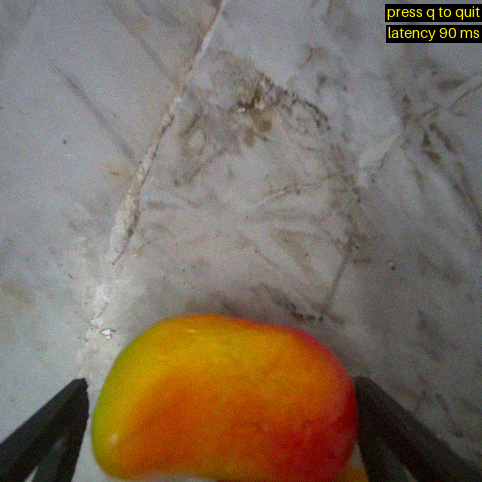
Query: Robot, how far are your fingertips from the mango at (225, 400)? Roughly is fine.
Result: Approximately 0.02 metres
